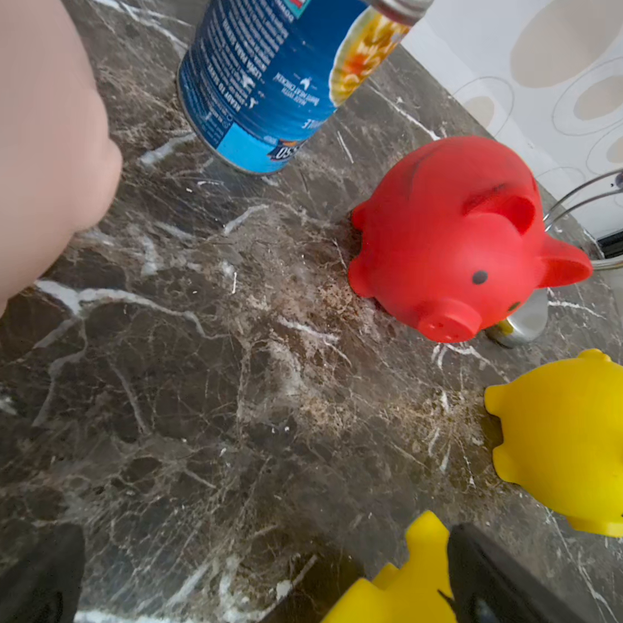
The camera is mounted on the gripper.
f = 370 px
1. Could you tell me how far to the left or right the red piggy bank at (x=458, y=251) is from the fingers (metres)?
right 0.102 m
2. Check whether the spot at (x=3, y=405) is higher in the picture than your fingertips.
yes
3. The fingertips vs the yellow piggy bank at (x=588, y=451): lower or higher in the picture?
lower
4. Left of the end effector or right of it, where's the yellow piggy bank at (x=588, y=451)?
right
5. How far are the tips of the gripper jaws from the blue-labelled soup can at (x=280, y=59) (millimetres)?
around 182 mm
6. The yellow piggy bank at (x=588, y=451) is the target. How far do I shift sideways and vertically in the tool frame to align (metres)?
right 0.217 m, then down 0.090 m
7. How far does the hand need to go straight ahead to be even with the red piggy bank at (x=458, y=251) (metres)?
around 0.129 m
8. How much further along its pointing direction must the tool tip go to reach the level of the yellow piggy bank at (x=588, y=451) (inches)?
around 5.0 in
